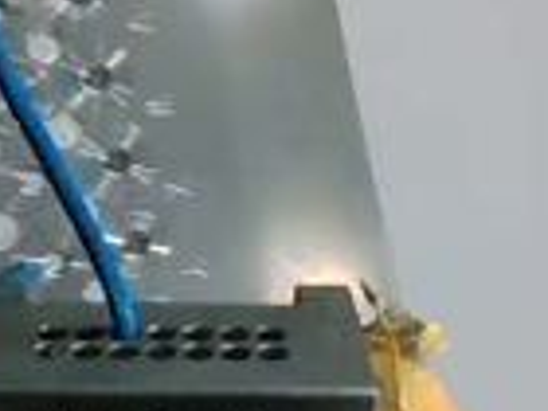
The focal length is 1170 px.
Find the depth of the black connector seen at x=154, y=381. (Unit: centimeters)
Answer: 11.5 cm.
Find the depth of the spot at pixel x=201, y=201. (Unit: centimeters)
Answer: 28.2 cm.
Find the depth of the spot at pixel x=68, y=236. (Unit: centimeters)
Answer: 27.3 cm.
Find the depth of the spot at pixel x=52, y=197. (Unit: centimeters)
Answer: 27.2 cm.
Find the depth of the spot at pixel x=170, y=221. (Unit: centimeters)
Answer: 28.0 cm.
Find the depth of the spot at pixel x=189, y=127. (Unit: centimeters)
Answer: 28.2 cm.
